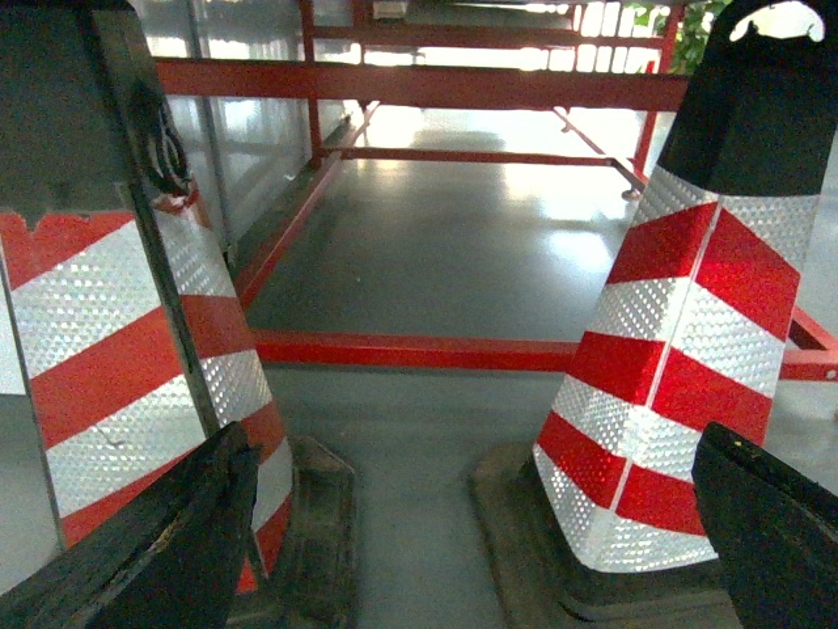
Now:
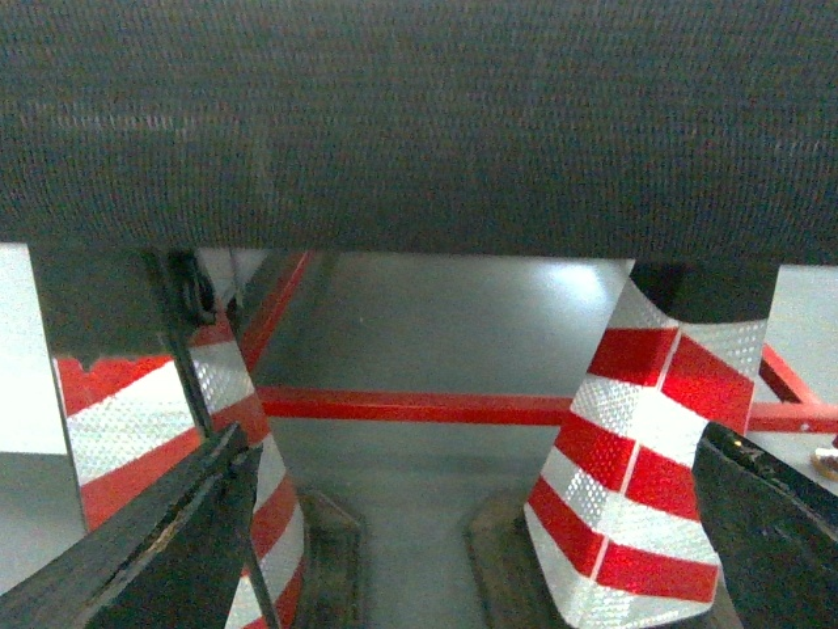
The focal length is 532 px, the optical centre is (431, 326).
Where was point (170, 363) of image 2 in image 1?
[131, 223]
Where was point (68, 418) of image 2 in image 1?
[13, 293]
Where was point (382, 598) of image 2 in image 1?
[380, 543]
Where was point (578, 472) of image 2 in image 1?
[596, 394]
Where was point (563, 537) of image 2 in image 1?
[578, 470]
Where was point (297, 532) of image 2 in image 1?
[285, 468]
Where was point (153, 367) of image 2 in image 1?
[111, 227]
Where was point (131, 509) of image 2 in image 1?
on the gripper
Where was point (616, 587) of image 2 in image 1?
[638, 519]
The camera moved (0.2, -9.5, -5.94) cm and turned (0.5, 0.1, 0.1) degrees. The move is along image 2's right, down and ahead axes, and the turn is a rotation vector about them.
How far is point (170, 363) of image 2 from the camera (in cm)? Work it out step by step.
Match in image 1: (131, 223)
Lens distortion: small
Corrected for the turn = (131, 223) rotated by (-0.5, -0.1, -0.1) degrees = (130, 228)
Parallax in y = 228 - 363 = -135 px
Pixels from centre = 228 - 326 = -98 px
Depth = (focal length * move down - pixels from centre * move ahead) / parallax = (532 * (-9.5) - (-98) * (-5.94)) / (-135) = (-5054 - 582.12) / (-135) = -5636.12 / (-135) = 41.7 cm
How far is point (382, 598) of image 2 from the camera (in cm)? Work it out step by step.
Match in image 1: (380, 543)
Lens distortion: small
Corrected for the turn = (380, 543) rotated by (-0.5, -0.1, -0.1) degrees = (379, 549)
Parallax in y = 549 - 598 = -49 px
Pixels from centre = 549 - 326 = 223 px
Depth = (focal length * move down - pixels from centre * move ahead) / parallax = (532 * (-9.5) - 223 * (-5.94)) / (-49) = (-5054 - (-1324.62)) / (-49) = -3729.38 / (-49) = 76.1 cm
